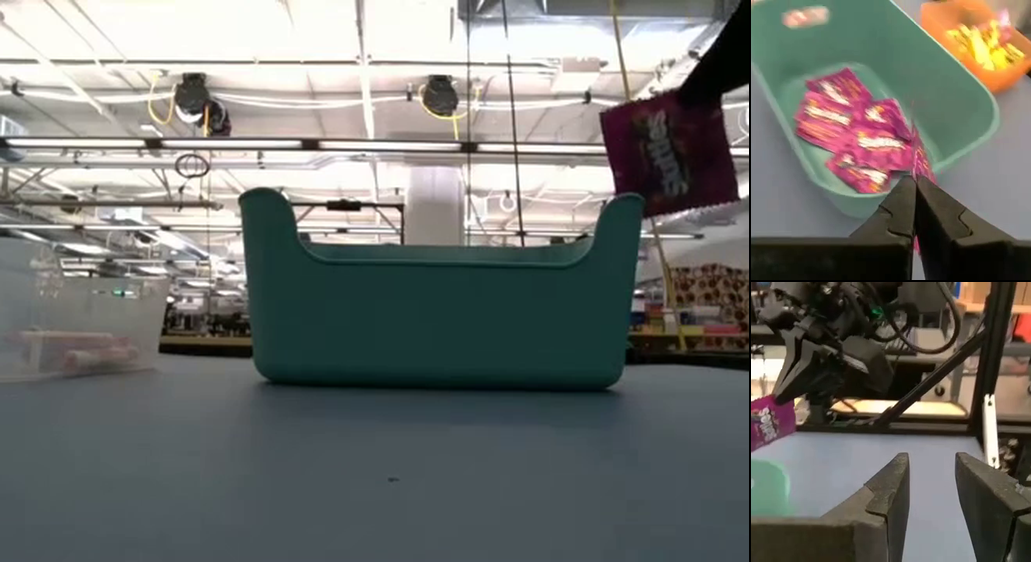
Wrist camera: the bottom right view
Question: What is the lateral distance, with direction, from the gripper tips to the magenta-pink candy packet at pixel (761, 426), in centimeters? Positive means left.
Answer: 17.3

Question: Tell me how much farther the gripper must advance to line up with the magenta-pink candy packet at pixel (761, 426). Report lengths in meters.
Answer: 0.162

